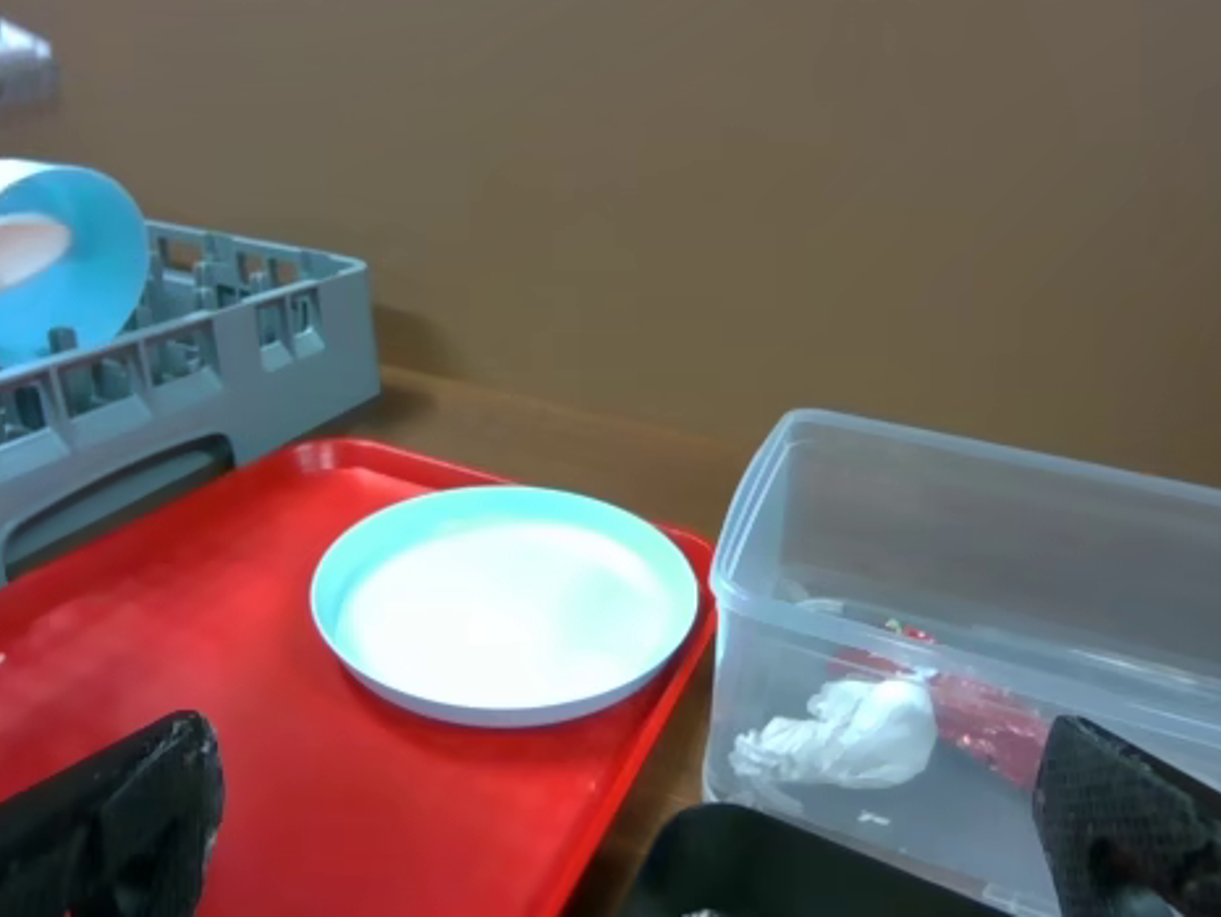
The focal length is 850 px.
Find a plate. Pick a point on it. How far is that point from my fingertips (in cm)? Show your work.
Where the fingertips would meet: at (627, 754), depth ≈ 9.5 cm
Plate: at (507, 603), depth ≈ 42.0 cm
Forward = object depth − fingertip depth = 42.0 − 9.5 = 32.5 cm
Right of the fingertips ≈ -6.0 cm
Down from the fingertips ≈ 4.5 cm
Total distance = √(forward² + right² + down²) = √(32.5² + (-6.0)² + 4.5²) = 33.4 cm
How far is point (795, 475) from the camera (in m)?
0.41
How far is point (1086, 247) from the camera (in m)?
0.50
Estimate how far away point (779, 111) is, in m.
0.53
